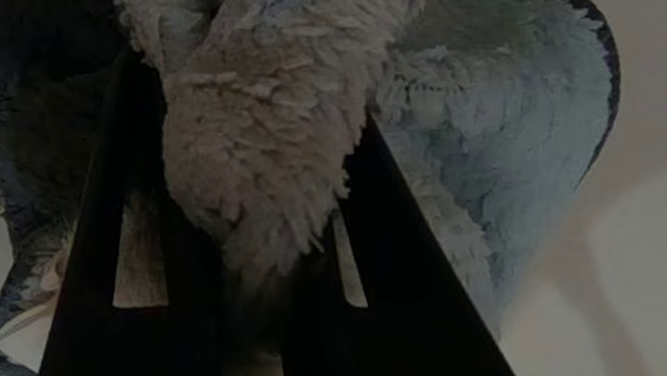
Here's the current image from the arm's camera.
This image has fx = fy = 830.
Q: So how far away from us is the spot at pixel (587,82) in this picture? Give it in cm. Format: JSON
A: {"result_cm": 13.8}
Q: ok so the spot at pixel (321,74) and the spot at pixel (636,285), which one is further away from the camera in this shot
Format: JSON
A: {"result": "spot at pixel (636,285)"}
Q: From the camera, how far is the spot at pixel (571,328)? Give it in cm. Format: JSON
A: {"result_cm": 23.4}
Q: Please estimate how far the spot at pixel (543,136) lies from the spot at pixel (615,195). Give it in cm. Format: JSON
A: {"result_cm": 9.9}
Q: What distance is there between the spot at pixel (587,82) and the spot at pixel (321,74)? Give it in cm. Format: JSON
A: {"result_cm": 5.8}
